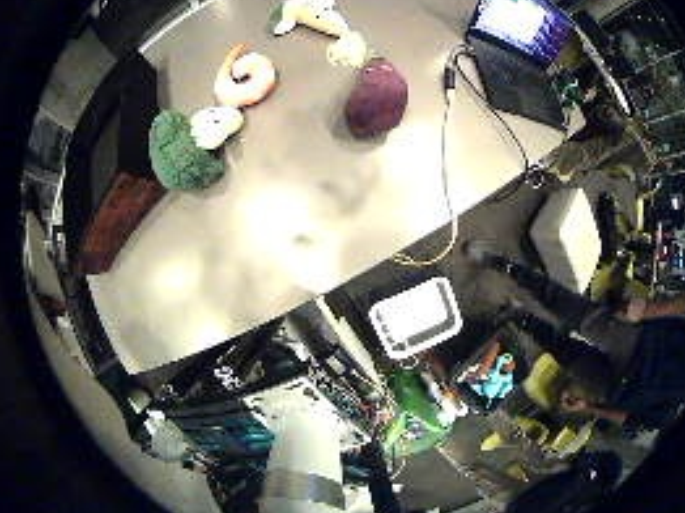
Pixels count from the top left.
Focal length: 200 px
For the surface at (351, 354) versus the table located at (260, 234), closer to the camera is the table located at (260, 234).
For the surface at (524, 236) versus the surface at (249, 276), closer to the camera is the surface at (249, 276).
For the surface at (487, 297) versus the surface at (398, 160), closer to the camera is the surface at (398, 160).
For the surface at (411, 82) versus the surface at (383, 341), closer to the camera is the surface at (411, 82).
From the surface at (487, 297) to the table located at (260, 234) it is 125.4 cm.
